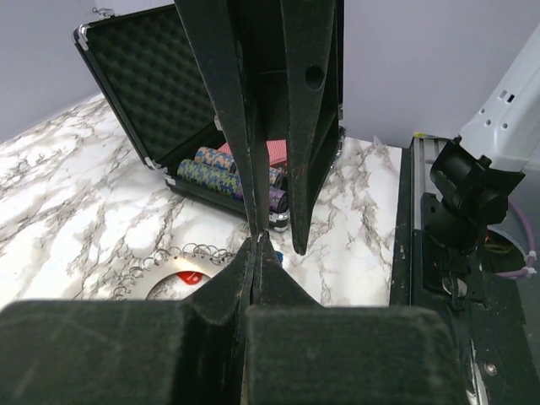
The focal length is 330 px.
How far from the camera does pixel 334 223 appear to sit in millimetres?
492

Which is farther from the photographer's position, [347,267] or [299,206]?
[347,267]

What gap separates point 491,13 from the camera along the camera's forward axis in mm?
530

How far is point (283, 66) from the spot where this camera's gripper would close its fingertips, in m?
0.089

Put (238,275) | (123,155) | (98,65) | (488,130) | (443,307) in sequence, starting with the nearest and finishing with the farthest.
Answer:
1. (238,275)
2. (488,130)
3. (443,307)
4. (98,65)
5. (123,155)

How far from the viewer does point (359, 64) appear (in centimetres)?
64.5

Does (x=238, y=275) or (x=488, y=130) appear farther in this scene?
(x=488, y=130)

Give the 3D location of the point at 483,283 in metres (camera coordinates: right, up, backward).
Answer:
(0.268, -0.097, -0.416)

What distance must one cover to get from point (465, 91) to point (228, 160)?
18.41 inches

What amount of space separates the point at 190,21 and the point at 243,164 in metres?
0.061

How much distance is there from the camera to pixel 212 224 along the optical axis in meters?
0.475

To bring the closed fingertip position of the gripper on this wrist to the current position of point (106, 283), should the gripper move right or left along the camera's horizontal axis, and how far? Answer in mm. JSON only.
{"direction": "left", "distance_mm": 191}

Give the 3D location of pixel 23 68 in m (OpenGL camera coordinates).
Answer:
(-0.473, 0.261, -0.621)

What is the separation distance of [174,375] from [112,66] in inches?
19.79

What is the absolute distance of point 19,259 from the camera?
41.0 centimetres

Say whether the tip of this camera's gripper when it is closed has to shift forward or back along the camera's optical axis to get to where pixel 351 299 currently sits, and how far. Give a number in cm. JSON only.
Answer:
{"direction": "forward", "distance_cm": 24.4}

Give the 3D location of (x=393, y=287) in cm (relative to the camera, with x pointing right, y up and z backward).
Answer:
(15.2, -10.1, -41.3)

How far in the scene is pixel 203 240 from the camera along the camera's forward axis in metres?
0.452

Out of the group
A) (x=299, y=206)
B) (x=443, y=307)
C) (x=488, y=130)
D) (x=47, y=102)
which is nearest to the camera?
(x=299, y=206)

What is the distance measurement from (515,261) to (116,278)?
52.9 centimetres

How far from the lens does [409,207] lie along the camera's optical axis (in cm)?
53.1

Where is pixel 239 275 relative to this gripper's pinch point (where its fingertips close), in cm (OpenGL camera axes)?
(-0.4, -0.2, 4.9)

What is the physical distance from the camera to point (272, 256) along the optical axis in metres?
0.121

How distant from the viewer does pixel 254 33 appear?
147mm

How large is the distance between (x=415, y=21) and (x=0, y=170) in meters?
0.750

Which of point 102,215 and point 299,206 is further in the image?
point 102,215

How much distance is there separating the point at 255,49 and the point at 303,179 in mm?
65
